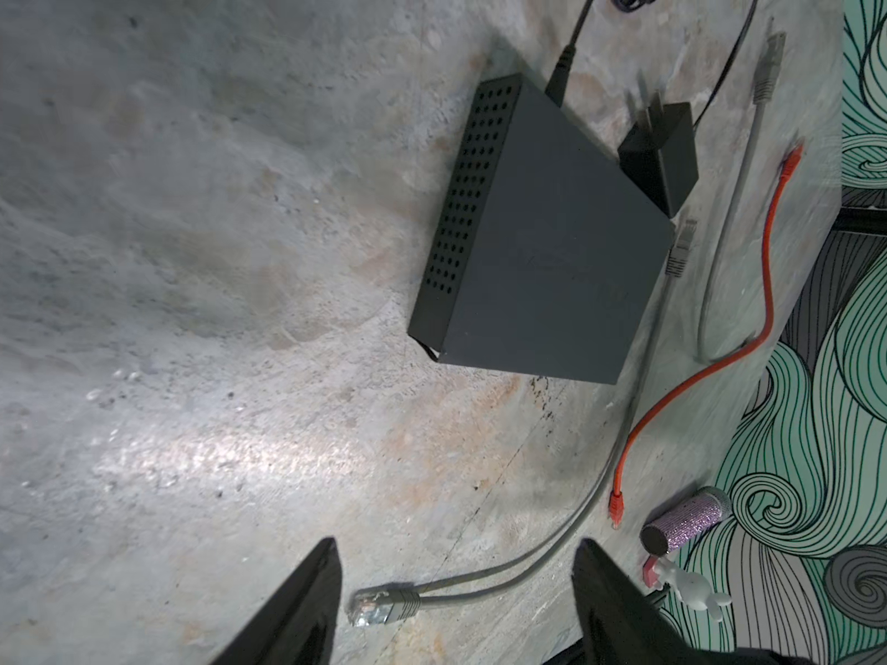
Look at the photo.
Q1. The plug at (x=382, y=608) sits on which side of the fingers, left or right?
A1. Left.

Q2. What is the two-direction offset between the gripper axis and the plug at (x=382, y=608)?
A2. Left: 40 mm, down: 132 mm.

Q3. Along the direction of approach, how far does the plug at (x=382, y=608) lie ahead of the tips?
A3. Roughly 64 mm.

